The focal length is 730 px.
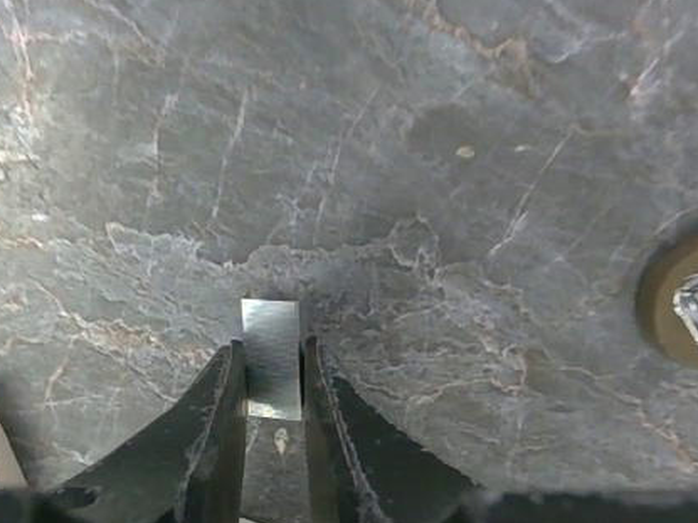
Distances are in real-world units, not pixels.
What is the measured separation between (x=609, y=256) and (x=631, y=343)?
21mm

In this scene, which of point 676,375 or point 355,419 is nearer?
point 355,419

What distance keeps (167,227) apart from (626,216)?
9.9 cm

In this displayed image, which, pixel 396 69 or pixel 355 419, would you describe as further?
pixel 396 69

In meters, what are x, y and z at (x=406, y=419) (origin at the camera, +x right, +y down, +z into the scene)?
(0.012, 0.035, 0.164)

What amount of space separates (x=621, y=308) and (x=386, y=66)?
0.244 ft

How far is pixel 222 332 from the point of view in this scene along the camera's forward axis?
0.512 ft

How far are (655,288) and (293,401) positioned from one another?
81 millimetres

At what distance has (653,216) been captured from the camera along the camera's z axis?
6.47 inches

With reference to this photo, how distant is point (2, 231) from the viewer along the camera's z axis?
0.147 metres

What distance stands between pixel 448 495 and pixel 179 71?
0.347 feet

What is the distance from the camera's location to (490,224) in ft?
0.525

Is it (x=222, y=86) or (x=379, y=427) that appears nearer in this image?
(x=379, y=427)

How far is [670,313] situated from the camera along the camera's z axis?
6.29 inches

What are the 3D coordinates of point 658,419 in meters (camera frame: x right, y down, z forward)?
(0.070, 0.036, 0.171)

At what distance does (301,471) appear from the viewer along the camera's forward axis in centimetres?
16.3

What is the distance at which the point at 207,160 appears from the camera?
0.151 m

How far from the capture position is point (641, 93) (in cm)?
16.0

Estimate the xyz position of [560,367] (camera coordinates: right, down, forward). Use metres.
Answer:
(0.047, 0.024, 0.166)

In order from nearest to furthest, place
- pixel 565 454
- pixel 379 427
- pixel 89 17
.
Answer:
pixel 379 427, pixel 89 17, pixel 565 454

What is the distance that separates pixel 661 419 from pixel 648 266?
36 millimetres

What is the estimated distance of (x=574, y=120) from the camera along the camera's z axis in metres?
0.159

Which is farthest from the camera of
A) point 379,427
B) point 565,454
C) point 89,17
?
point 565,454
